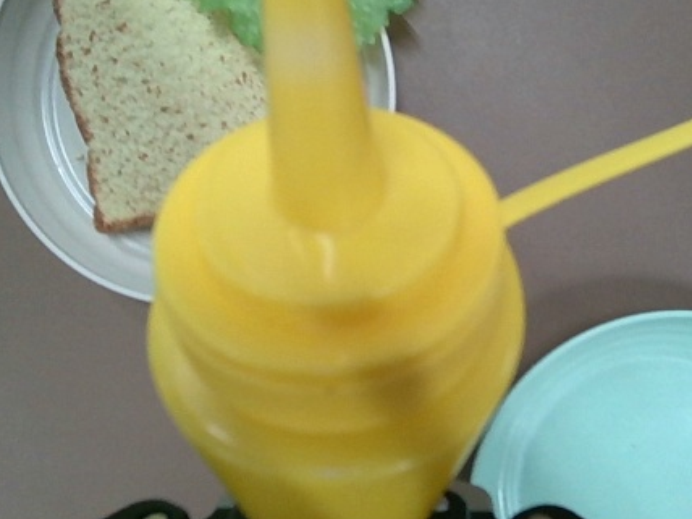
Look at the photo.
depth excess of the beige plate at (37, 185) over the spot at pixel (282, 458) = 241 millimeters
the bottle at (335, 341) depth value = 73 millimeters
measured depth of the spot at pixel (362, 60) = 297 millimeters
lens-to-spot at pixel (37, 286) distance = 348 millimeters
measured distance the bottle at (335, 341) to the spot at pixel (362, 60) = 248 millimeters
distance from camera to the green plate at (683, 459) = 308 millimeters
the spot at pixel (662, 102) depth = 292 millimeters
true distance the beige plate at (37, 185) to the green plate at (683, 459) = 351 millimeters
